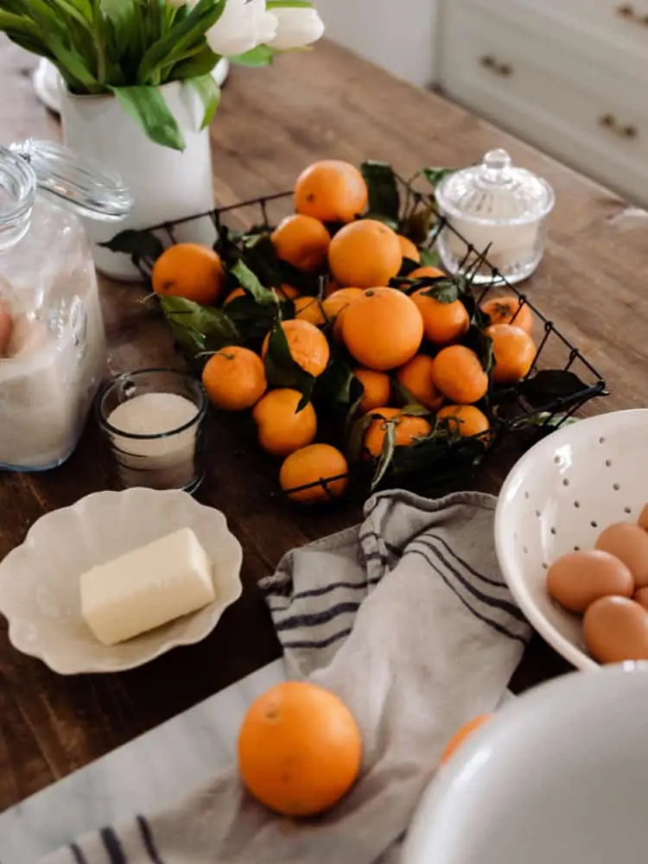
**Question:** How far off is the glass jar at pixel (494, 219) from whoever took this picture? Roughly is fine.
**Answer:** about 126 centimetres

**Question:** Work out how far the black wire basket at pixel (445, 450) is from the stick of butter at pixel (148, 587). Roughly is fine.
**Answer:** about 25 centimetres

**Question:** distance from camera to the black wire basket at pixel (445, 450)? Roughly is fine.
**Answer:** about 105 centimetres

**Question:** How far does the camera sit from the stick of butter? Roughly is fine.
**Answer:** about 94 centimetres

**Question:** Under 100 centimetres from the camera, the orange at pixel (299, 748)?
**Answer:** yes

**Question:** Which of these two is further from the camera: point (619, 623), point (335, 498)?
**Answer:** point (335, 498)

